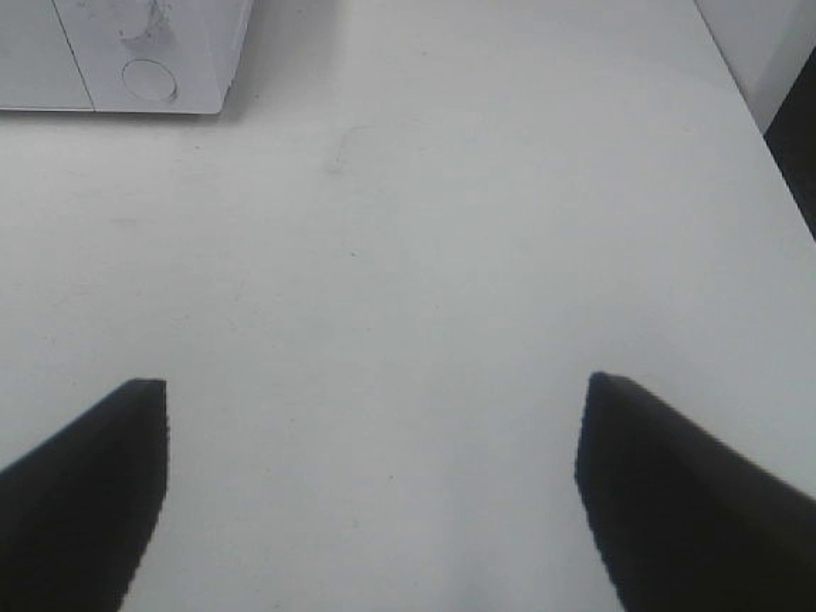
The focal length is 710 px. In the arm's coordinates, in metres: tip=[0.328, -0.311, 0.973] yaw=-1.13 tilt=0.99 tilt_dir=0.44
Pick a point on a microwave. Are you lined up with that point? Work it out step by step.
Microwave: pixel (98, 22)
Spot straight below the gripper: below the image
Gap right in the image: about -0.166 m
Gap up in the image: about 0.329 m
Image right, in the arm's axes = (cos(yaw), sin(yaw)) = (cos(-1.13), sin(-1.13)) = (0.427, -0.904)
Image up, in the arm's axes = (-sin(yaw), cos(yaw)) = (0.904, 0.427)
Move = gap right * image right + gap up * image up = -0.166 * (0.427, -0.904) + 0.329 * (0.904, 0.427) = (0.227, 0.291) m
Target = tip + move = (0.328, -0.311) + (0.227, 0.291) = (0.555, -0.020) m
Length of the move = sqrt(0.227^2 + 0.291^2) = 0.369 m
Lined up (within 0.02 m)? 0.369 >= 0.02, so no
